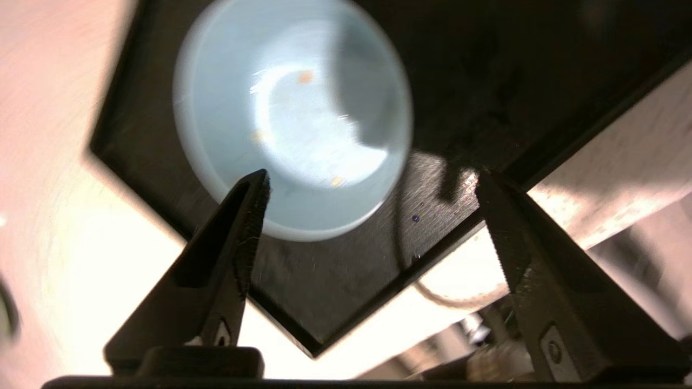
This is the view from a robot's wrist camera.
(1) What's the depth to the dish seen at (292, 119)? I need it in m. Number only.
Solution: 0.227
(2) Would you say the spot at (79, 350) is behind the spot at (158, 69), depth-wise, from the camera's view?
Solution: Yes
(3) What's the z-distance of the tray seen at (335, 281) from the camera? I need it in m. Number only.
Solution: 0.262
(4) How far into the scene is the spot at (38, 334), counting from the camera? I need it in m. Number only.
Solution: 0.484
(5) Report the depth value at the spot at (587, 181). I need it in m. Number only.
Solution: 0.182
